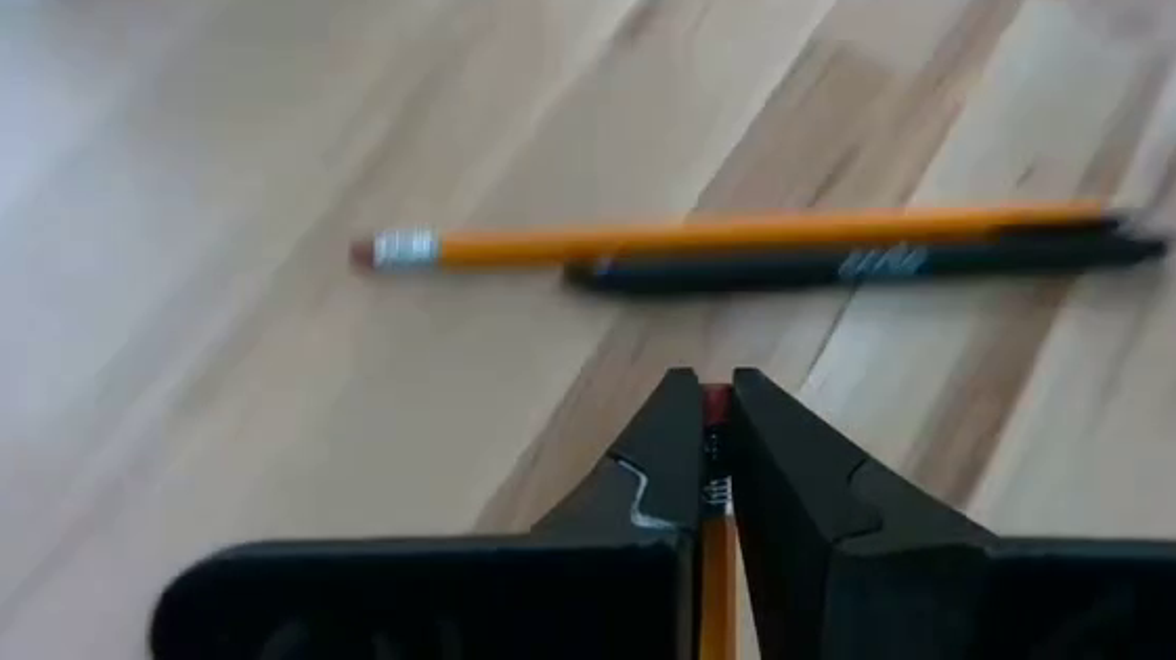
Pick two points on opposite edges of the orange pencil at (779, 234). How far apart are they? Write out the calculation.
True span ≈ 18.1 cm
Edge pixels: (352, 253), (1106, 220)
Span in pixels = √((1106 − 352)² + (253 − 220)²) = 755 px
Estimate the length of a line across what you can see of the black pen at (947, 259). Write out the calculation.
True span ≈ 14.5 cm
Edge pixels: (569, 280), (1170, 247)
Span in pixels = √((1170 − 569)² + (280 − 247)²) = 602 px
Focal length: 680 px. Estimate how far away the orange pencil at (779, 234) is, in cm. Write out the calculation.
Depth = focal length × true span ÷ span in pixels = 680 × 18.1 ÷ 755 = 16.3 cm
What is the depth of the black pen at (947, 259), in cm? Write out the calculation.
Depth = focal length × true span ÷ span in pixels = 680 × 14.5 ÷ 602 = 16.4 cm
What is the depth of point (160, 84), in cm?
16.6
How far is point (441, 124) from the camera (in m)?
0.167
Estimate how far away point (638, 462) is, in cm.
7.3
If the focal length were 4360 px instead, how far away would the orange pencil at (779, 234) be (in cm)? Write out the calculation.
Depth = focal length × true span ÷ span in pixels = 4360 × 18.1 ÷ 755 = 104.5 cm
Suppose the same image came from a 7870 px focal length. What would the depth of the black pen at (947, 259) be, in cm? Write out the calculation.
Depth = focal length × true span ÷ span in pixels = 7870 × 14.5 ÷ 602 = 189.6 cm
